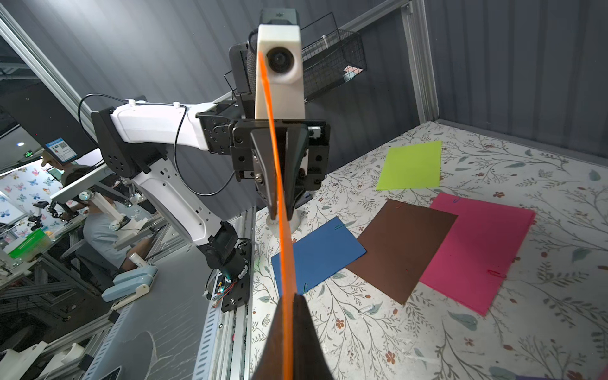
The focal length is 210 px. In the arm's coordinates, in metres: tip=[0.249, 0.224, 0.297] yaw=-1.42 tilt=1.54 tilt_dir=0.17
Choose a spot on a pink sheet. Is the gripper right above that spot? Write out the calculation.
Pink sheet: pixel (467, 269)
Where the gripper would land: (295, 308)
Gap right in the picture ≈ 0.177 m
Gap up in the picture ≈ 0.184 m
Picture right, in the arm's axes = (cos(yaw), sin(yaw)) = (cos(-1.42), sin(-1.42)) = (0.150, -0.989)
Picture up, in the arm's axes = (-sin(yaw), cos(yaw)) = (0.989, 0.150)
Move = gap right × picture right + gap up × picture up = 0.177 × (0.150, -0.989) + 0.184 × (0.989, 0.150) = (0.209, -0.147) m
Goal = tip + move = (0.249, 0.224) + (0.209, -0.147) = (0.458, 0.077) m
Distance to move = √(0.209² + (-0.147)²) = 0.256 m
Lined up (within 0.02 m)? 0.256 ≥ 0.02, so no
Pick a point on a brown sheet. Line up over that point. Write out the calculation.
Brown sheet: pixel (402, 238)
Where the gripper would land: (295, 308)
Gap right in the picture ≈ 0.115 m
Gap up in the picture ≈ 0.281 m
Picture right, in the arm's axes = (cos(yaw), sin(yaw)) = (cos(-1.42), sin(-1.42)) = (0.150, -0.989)
Picture up, in the arm's axes = (-sin(yaw), cos(yaw)) = (0.989, 0.150)
Move = gap right × picture right + gap up × picture up = 0.115 × (0.150, -0.989) + 0.281 × (0.989, 0.150) = (0.295, -0.072) m
Goal = tip + move = (0.249, 0.224) + (0.295, -0.072) = (0.544, 0.152) m
Distance to move = √(0.295² + (-0.072)²) = 0.304 m
Lined up already (within 0.02 m)? 0.304 ≥ 0.02, so no
